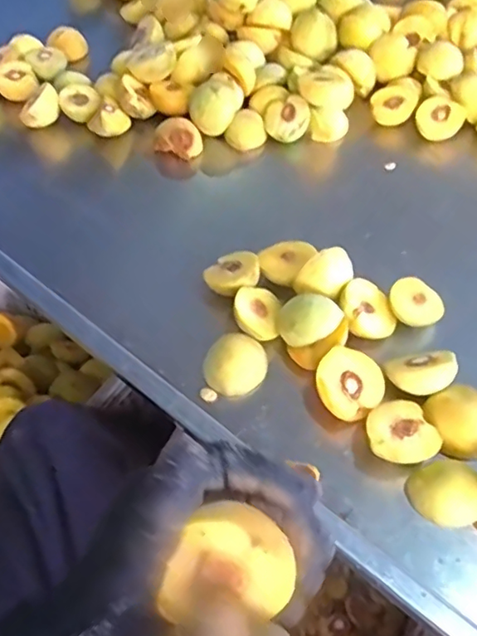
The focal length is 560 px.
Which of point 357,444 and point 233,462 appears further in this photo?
point 357,444

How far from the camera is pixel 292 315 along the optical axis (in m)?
0.559

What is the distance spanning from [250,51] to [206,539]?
802 millimetres

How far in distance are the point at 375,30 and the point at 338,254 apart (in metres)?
0.455

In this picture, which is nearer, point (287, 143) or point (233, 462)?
point (233, 462)

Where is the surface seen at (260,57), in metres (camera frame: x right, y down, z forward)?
(0.034, -0.389, 0.887)

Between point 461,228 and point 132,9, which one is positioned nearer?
point 461,228

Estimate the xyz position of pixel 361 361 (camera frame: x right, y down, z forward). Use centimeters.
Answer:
(11.8, 4.3, 54.2)

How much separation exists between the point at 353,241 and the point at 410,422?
265 mm

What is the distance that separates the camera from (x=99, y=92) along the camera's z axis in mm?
854

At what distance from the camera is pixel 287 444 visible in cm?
51.8

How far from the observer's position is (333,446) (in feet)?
1.695

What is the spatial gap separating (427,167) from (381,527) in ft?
1.651

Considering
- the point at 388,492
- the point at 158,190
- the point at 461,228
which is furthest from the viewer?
the point at 158,190

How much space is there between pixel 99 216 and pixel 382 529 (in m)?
0.545

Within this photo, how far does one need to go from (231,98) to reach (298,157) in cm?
12.2

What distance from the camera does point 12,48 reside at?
912 mm

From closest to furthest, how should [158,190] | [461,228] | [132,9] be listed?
[461,228], [158,190], [132,9]

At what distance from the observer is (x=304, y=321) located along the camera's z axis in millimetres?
555

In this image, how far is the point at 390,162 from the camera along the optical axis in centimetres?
77.8

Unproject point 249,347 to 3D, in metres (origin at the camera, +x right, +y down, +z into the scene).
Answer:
(0.011, 0.030, 0.558)

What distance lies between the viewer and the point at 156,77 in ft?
2.750

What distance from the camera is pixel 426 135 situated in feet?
2.628
